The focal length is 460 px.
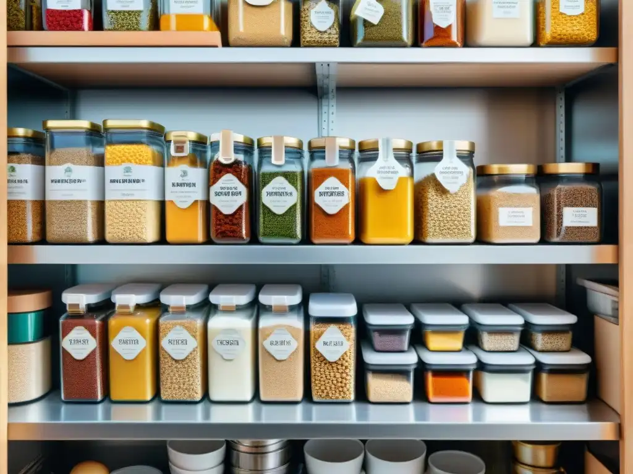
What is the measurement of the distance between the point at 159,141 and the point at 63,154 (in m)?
0.21

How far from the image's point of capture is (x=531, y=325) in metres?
1.12

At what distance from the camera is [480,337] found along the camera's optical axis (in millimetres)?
1129

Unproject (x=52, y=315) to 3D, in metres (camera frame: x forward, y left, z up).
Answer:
(1.34, 0.77, -0.23)

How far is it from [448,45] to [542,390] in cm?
83

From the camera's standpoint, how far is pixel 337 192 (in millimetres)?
1017

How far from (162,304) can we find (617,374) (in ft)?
3.48

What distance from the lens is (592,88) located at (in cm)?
116

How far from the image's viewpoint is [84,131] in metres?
1.04

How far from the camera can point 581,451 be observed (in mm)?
1236

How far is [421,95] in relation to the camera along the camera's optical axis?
135cm

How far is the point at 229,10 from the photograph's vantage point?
103 cm

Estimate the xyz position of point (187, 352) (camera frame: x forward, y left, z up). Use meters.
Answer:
(1.03, 0.29, -0.26)

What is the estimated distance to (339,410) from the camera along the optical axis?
40.8 inches

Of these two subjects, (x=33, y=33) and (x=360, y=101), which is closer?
(x=33, y=33)

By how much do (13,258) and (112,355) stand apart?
30 cm

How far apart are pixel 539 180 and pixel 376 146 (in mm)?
416

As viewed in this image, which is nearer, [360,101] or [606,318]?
[606,318]

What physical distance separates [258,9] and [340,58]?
21 centimetres

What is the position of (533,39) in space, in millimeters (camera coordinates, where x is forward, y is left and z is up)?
(1050, -498, 453)

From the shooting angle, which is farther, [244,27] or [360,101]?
[360,101]
